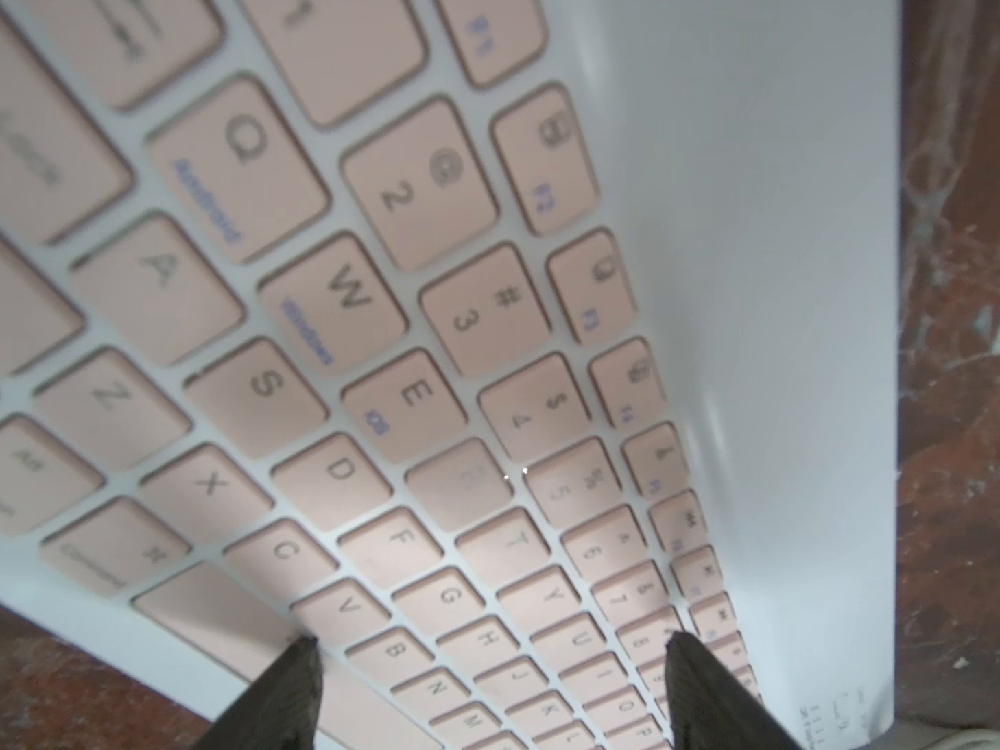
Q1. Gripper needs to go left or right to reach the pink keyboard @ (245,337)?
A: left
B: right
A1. A: left

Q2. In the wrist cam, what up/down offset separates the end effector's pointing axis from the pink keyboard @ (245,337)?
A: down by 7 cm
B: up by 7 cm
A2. B: up by 7 cm

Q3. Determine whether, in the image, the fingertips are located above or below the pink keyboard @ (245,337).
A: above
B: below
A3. B: below

